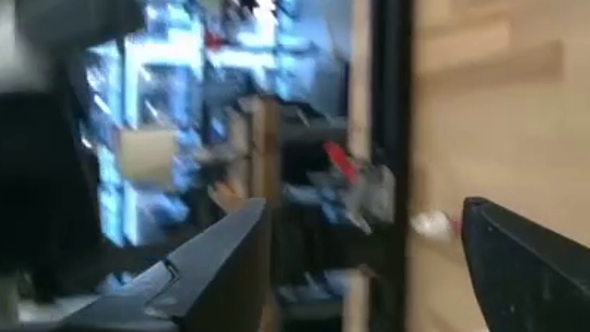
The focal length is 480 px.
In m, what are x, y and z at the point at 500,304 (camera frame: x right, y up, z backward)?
(0.039, -0.026, -0.090)

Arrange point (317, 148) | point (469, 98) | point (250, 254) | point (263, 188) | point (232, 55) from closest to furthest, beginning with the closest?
point (250, 254) < point (469, 98) < point (263, 188) < point (317, 148) < point (232, 55)

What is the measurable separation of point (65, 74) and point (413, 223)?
0.399m

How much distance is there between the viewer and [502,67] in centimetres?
33.2

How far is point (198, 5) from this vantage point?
3337mm

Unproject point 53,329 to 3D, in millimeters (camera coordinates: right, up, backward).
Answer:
(-17, -12, -37)

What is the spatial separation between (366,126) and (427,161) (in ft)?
0.410

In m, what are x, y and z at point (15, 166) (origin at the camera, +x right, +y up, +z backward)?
(-0.078, 0.000, -0.141)

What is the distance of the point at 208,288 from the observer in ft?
0.220

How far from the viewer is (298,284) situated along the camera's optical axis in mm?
446

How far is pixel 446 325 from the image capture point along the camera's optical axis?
1.360 feet

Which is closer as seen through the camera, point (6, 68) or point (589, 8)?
point (6, 68)

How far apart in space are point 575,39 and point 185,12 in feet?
11.009

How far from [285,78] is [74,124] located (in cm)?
337.9

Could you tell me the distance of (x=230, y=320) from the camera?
7.6 centimetres

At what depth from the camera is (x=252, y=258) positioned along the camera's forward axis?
3.38 inches

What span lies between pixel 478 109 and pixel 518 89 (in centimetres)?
4.9

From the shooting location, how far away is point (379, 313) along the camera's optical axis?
1.653ft

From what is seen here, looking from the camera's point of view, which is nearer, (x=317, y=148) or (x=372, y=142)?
(x=372, y=142)

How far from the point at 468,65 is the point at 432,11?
0.082 metres

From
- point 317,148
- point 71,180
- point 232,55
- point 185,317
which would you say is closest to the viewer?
point 185,317

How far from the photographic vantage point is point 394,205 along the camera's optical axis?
474 millimetres

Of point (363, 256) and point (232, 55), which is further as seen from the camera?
point (232, 55)
